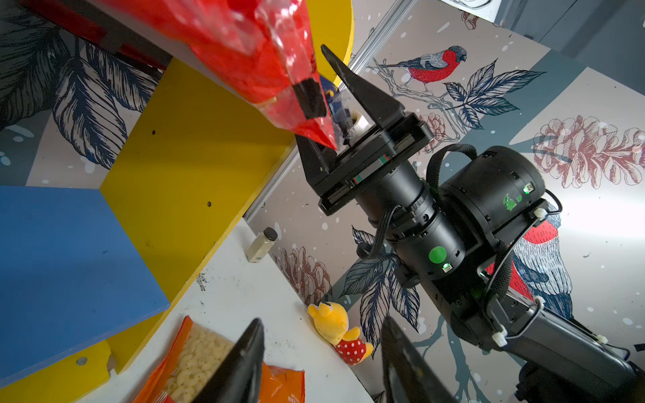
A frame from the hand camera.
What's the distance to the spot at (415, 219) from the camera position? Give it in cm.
The spot at (415, 219) sits about 18.4 centimetres away.
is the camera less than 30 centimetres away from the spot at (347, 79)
yes
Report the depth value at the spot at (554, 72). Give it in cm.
Its depth is about 55.9 centimetres.
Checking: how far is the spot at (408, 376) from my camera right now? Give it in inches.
2.6 inches from the camera.
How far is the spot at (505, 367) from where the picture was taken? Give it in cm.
It's roughly 56.5 centimetres from the lens.
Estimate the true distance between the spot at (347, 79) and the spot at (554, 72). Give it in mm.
Around 714 millimetres.
